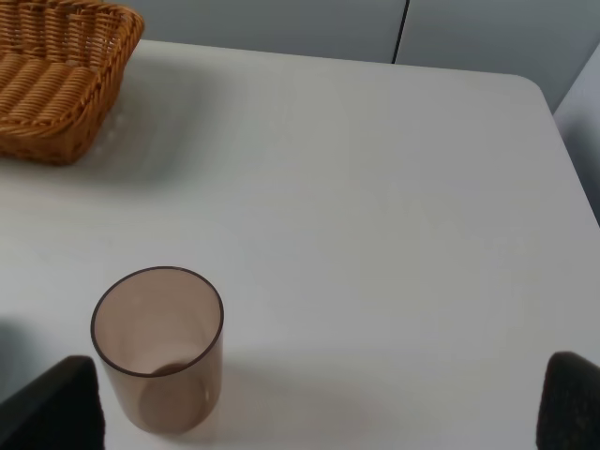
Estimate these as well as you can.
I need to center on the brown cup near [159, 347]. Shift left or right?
left
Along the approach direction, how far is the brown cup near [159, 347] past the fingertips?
~0.226 m
